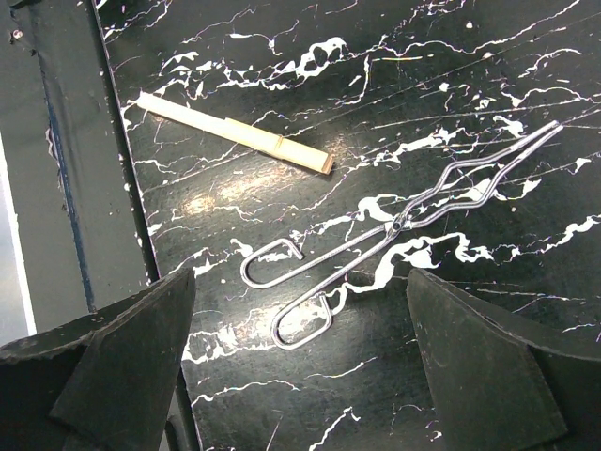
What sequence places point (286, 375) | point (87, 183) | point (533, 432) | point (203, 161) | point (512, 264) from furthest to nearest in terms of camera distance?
1. point (87, 183)
2. point (203, 161)
3. point (286, 375)
4. point (512, 264)
5. point (533, 432)

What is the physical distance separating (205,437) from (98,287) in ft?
0.496

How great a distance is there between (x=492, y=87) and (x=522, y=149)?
49mm

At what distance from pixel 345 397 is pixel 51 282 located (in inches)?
10.62

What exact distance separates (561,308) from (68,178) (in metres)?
0.401

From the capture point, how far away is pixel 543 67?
24.8cm

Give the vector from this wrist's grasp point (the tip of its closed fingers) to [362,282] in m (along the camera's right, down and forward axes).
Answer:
(0.043, 0.018, 0.113)

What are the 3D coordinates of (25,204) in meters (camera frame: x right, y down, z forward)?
(-0.257, -0.023, 0.336)

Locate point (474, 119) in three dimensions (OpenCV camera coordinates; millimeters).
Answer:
(119, -77, 255)

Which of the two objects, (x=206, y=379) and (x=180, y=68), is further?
(x=180, y=68)

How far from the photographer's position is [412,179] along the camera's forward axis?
261 millimetres

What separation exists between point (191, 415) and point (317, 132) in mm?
240

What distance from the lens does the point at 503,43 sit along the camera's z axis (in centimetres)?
25.6

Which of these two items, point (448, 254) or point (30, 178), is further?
point (30, 178)

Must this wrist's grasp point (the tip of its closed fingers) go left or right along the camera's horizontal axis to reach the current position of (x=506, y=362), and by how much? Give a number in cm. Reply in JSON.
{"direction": "right", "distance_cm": 4.4}

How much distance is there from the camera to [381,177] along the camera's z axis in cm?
26.7

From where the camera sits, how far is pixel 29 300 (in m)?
0.325

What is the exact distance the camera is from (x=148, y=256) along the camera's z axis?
0.305 metres

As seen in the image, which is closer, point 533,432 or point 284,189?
point 533,432

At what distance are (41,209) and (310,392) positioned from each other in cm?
28.7

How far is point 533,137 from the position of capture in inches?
9.30

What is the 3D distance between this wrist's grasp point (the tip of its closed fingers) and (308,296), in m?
0.121

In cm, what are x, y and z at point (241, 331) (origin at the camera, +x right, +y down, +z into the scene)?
(-4.7, 7.7, 27.9)

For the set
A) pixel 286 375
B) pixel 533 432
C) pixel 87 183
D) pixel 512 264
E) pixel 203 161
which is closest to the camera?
pixel 533 432

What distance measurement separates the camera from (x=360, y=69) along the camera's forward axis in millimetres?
279

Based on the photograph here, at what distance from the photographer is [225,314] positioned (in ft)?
0.931

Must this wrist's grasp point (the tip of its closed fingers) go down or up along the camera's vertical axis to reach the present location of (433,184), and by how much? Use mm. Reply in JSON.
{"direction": "up", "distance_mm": 51}
